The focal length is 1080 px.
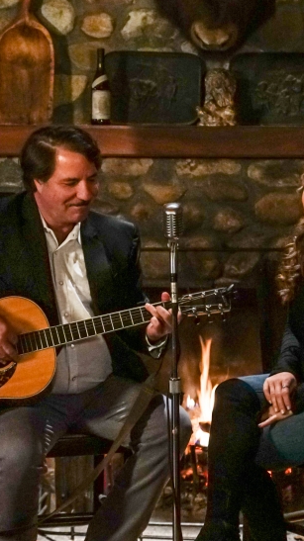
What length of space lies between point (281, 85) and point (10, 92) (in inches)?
40.3

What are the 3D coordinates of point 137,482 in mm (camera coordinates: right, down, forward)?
(-39, 551, 2795)

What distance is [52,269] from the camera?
9.99ft

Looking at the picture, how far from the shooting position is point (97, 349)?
3.04m

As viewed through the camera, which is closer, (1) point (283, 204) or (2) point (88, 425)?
(2) point (88, 425)

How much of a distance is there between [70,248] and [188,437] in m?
0.64

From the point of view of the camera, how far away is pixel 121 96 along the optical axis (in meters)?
4.08

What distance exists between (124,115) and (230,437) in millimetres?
1767

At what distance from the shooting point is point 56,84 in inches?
162

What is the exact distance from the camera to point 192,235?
4.02 meters

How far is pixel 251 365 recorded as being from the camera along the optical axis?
4089 mm

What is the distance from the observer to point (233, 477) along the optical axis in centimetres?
263

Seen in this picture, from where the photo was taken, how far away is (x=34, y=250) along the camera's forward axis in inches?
118

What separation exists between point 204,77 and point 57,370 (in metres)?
1.55

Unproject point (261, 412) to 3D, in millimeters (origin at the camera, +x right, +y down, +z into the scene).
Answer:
(287, 372, 2806)

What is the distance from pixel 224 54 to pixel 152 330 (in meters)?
1.56

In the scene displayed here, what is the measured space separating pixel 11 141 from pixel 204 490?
147 cm

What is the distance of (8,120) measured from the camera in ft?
13.3

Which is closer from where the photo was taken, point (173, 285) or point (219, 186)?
point (173, 285)

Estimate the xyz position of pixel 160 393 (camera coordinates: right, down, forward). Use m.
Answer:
(0.02, 0.34, 2.97)

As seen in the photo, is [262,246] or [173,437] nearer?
[173,437]
